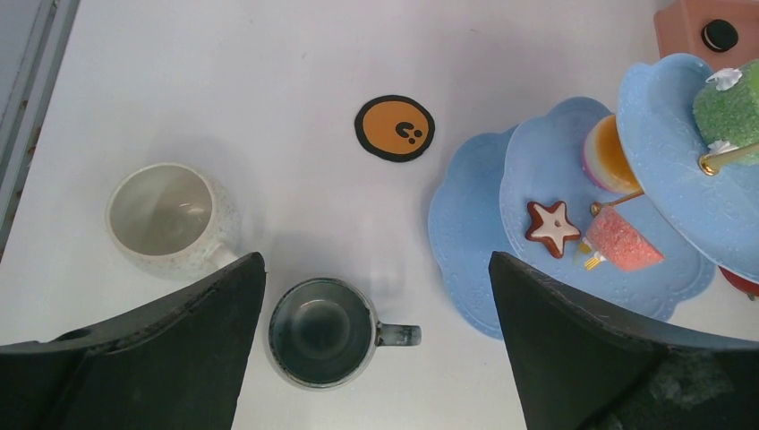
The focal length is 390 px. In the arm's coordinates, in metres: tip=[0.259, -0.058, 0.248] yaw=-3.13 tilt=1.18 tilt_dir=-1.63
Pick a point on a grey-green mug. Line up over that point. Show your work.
Grey-green mug: pixel (328, 331)
Going straight down, the gripper lands at: (340, 298)
Error right in the picture ~ -0.008 m
Error up in the picture ~ -0.027 m
Picture right, in the arm's axes = (cos(yaw), sin(yaw)) = (cos(-3.13), sin(-3.13)) = (-1.000, -0.012)
Picture up, in the arm's axes = (-sin(yaw), cos(yaw)) = (0.012, -1.000)
Move = error right * picture right + error up * picture up = -0.008 * (-1.000, -0.012) + (-0.027) * (0.012, -1.000) = (0.008, 0.027) m
Goal = tip + move = (0.259, -0.058) + (0.008, 0.027) = (0.267, -0.031) m
Distance to move = sqrt(0.008**2 + 0.027**2) = 0.028 m
Lined up before the move (within 0.02 m)? 0.028 >= 0.02, so no
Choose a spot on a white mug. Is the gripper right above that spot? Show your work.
White mug: pixel (172, 217)
Going straight down, the gripper lands at: (340, 298)
Error right in the picture ~ -0.155 m
Error up in the picture ~ 0.075 m
Picture right, in the arm's axes = (cos(yaw), sin(yaw)) = (cos(-3.13), sin(-3.13)) = (-1.000, -0.012)
Picture up, in the arm's axes = (-sin(yaw), cos(yaw)) = (0.012, -1.000)
Move = error right * picture right + error up * picture up = -0.155 * (-1.000, -0.012) + 0.075 * (0.012, -1.000) = (0.156, -0.073) m
Goal = tip + move = (0.259, -0.058) + (0.156, -0.073) = (0.415, -0.131) m
Distance to move = sqrt(0.156**2 + (-0.073)**2) = 0.172 m
Lined up (within 0.02 m)? 0.172 >= 0.02, so no
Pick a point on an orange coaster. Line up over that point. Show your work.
Orange coaster: pixel (394, 120)
Going straight down, the gripper lands at: (340, 298)
Error right in the picture ~ 0.058 m
Error up in the picture ~ 0.200 m
Picture right, in the arm's axes = (cos(yaw), sin(yaw)) = (cos(-3.13), sin(-3.13)) = (-1.000, -0.012)
Picture up, in the arm's axes = (-sin(yaw), cos(yaw)) = (0.012, -1.000)
Move = error right * picture right + error up * picture up = 0.058 * (-1.000, -0.012) + 0.200 * (0.012, -1.000) = (-0.056, -0.201) m
Goal = tip + move = (0.259, -0.058) + (-0.056, -0.201) = (0.203, -0.259) m
Distance to move = sqrt((-0.056)**2 + (-0.201)**2) = 0.209 m
Lined up before the move (within 0.02 m)? 0.209 >= 0.02, so no
